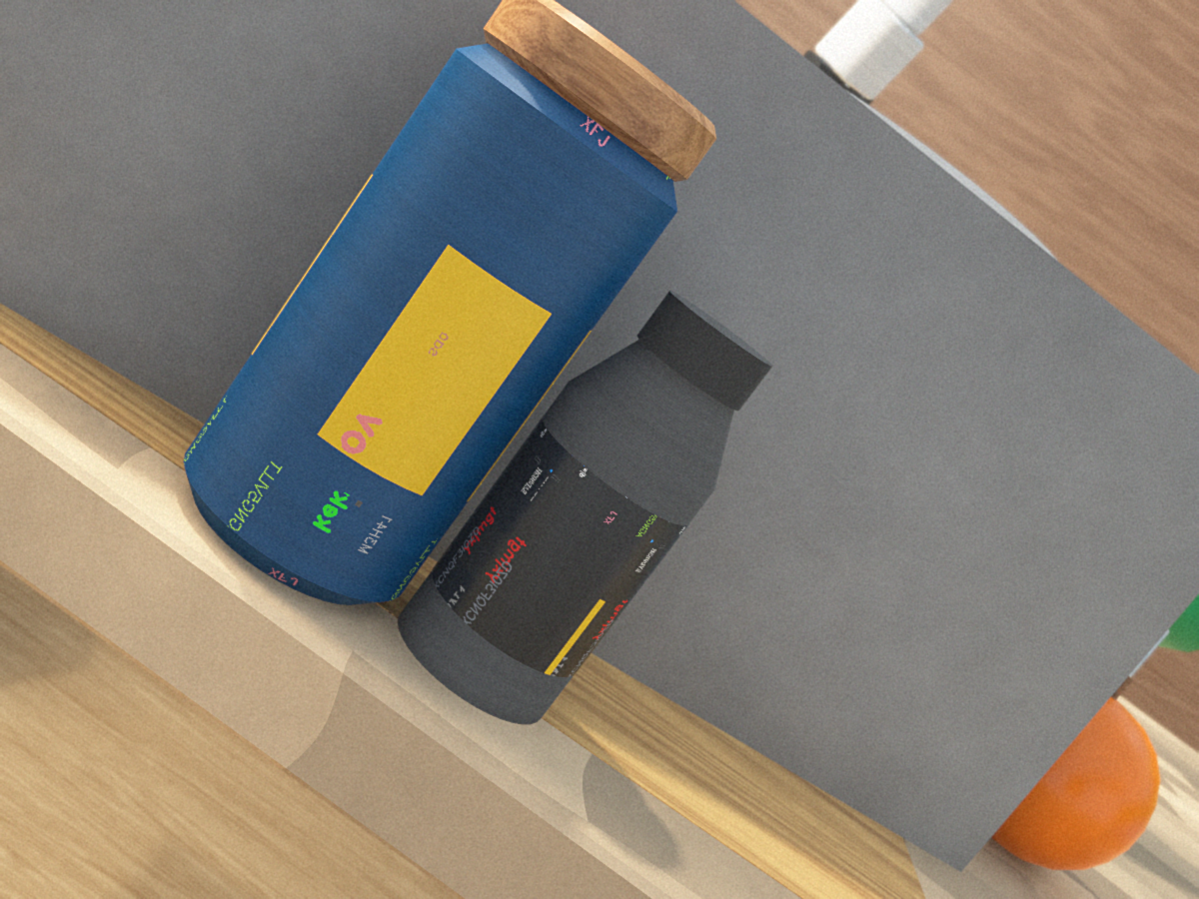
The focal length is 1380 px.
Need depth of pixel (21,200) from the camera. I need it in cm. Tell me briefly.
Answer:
The depth is 34.3 centimeters.
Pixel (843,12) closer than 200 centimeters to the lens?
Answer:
Nope.
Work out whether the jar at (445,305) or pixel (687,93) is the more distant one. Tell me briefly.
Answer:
Pixel (687,93), by depth.
